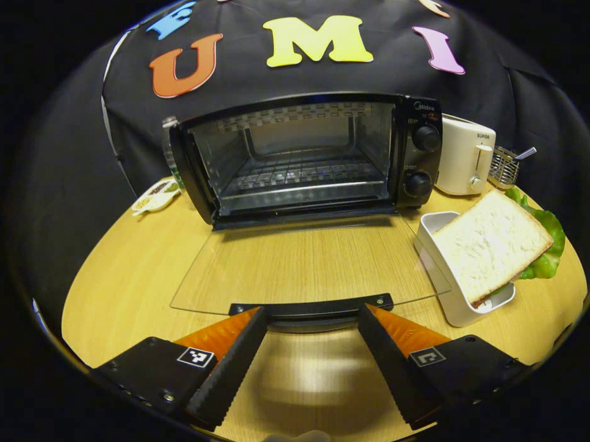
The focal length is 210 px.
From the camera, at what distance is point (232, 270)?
236 millimetres

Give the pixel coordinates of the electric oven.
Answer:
[308,159]

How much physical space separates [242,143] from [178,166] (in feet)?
0.578

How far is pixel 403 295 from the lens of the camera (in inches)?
6.60

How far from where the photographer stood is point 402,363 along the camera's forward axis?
0.193 feet

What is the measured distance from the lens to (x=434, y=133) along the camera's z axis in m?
0.166

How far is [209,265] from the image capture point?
248 mm

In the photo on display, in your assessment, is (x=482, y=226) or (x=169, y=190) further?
(x=169, y=190)

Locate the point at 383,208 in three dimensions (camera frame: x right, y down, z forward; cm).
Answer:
(11.6, -1.9, 24.8)

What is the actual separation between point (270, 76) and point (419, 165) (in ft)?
1.819

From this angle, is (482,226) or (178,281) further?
(178,281)

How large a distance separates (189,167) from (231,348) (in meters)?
0.231

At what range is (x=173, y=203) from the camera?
1.344ft

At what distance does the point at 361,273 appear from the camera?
0.662 ft

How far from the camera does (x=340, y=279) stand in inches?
7.92

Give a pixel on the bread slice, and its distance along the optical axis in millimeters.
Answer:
[489, 243], 131 millimeters

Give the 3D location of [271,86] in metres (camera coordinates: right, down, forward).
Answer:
(-0.086, -0.463, 0.485)

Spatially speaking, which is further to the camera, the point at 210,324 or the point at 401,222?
the point at 401,222

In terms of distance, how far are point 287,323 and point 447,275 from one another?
152 millimetres
